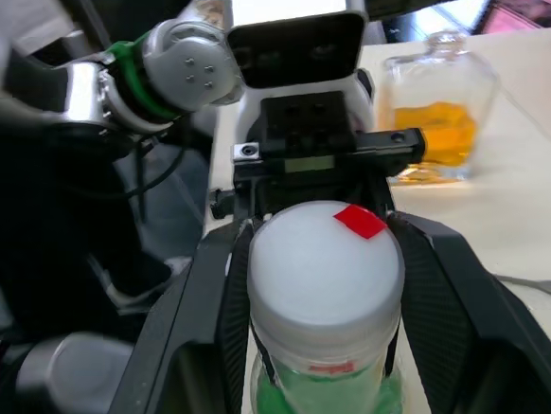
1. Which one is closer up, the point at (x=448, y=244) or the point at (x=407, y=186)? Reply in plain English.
In this photo, of the point at (x=448, y=244) and the point at (x=407, y=186), the one closer to the camera is the point at (x=448, y=244).
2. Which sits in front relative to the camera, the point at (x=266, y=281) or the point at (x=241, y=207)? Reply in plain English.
Of the point at (x=266, y=281) and the point at (x=241, y=207), the lower depth value goes to the point at (x=266, y=281).
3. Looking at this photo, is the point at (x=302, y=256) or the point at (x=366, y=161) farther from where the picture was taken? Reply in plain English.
Ranking the point at (x=302, y=256) and the point at (x=366, y=161) by depth, the farther comes out as the point at (x=366, y=161).
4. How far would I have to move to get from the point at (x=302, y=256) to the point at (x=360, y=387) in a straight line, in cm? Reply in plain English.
The point at (x=302, y=256) and the point at (x=360, y=387) sit about 4.3cm from each other.
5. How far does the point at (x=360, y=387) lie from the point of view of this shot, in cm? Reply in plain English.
Relative to the camera, the point at (x=360, y=387) sits at a depth of 10.1cm.
